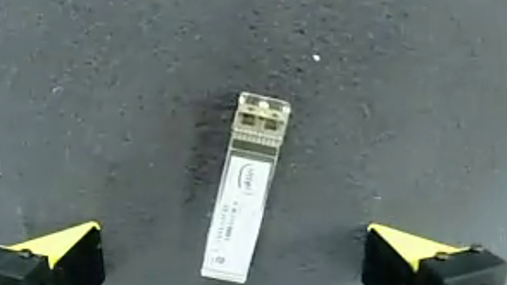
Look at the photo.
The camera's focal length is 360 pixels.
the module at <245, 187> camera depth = 9 centimeters
